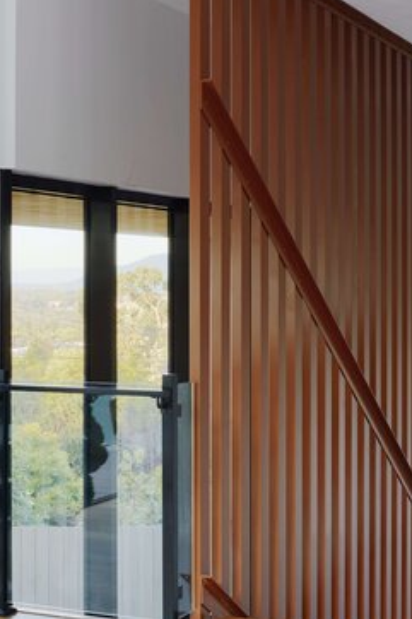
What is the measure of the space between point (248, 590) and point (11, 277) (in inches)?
66.6

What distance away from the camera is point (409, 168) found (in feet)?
25.6

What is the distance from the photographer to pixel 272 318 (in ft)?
18.8

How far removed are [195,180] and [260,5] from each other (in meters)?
1.08

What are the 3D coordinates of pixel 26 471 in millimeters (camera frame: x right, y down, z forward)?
(-732, 659, 5194)

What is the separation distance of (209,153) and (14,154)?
0.82 meters

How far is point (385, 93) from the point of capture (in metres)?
7.30

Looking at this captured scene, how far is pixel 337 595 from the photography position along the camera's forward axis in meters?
6.28

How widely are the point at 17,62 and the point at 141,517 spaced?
78.1 inches

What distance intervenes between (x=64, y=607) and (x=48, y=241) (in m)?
1.72

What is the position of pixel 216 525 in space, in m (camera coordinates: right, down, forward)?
(0.04, 0.88, 5.16)

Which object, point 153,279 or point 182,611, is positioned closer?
point 182,611

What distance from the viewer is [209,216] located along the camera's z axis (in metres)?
5.26

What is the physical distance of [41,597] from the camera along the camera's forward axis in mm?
5136

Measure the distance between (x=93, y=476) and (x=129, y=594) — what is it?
48cm

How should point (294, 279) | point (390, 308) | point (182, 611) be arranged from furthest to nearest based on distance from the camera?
point (390, 308) > point (294, 279) > point (182, 611)

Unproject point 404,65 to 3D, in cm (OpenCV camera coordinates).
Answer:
(119, -146, 762)

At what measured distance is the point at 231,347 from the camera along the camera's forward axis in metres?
5.40

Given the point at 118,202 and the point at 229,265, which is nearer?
the point at 229,265

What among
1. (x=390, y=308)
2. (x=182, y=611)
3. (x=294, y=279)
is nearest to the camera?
(x=182, y=611)

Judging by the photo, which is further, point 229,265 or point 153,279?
point 153,279

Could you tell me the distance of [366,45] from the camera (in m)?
6.99

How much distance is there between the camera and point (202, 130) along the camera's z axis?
5232mm
